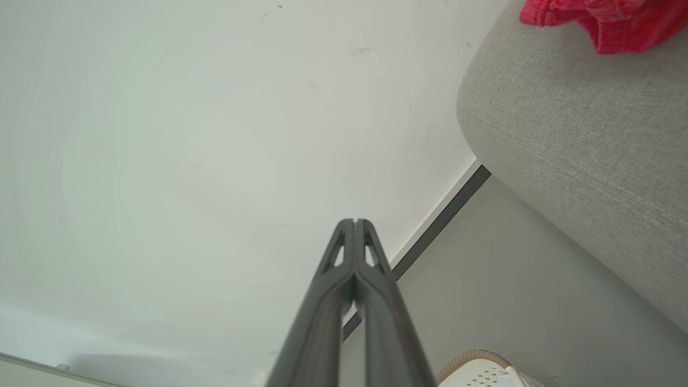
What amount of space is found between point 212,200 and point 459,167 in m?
0.600

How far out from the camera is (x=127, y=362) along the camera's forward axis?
3.068 feet

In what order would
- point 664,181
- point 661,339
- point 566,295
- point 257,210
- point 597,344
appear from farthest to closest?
point 257,210, point 566,295, point 597,344, point 661,339, point 664,181

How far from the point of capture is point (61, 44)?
538mm

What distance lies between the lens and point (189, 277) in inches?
31.37

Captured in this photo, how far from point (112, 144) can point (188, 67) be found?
238mm

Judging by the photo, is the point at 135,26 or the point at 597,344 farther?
the point at 135,26

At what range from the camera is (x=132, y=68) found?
0.568 metres

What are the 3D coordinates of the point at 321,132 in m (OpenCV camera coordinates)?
(-0.048, -0.133, 0.650)

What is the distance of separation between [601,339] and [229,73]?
76.8 centimetres

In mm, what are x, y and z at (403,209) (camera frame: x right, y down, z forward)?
(155, 42, 759)

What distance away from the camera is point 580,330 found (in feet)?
1.356

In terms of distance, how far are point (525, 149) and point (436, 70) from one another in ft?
1.338

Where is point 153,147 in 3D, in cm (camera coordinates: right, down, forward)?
(-40.2, -9.7, 63.6)

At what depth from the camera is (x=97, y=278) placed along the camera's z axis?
77.4cm

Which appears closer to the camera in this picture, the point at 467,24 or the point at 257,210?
the point at 467,24

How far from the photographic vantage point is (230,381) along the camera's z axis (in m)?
1.025

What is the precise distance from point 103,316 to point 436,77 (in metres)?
1.096

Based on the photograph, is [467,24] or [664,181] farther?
[467,24]

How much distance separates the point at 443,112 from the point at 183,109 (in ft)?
1.783

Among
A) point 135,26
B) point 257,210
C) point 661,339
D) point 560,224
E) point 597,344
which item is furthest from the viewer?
point 257,210

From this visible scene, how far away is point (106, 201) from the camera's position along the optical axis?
0.681 m

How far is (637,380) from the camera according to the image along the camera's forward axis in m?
0.326
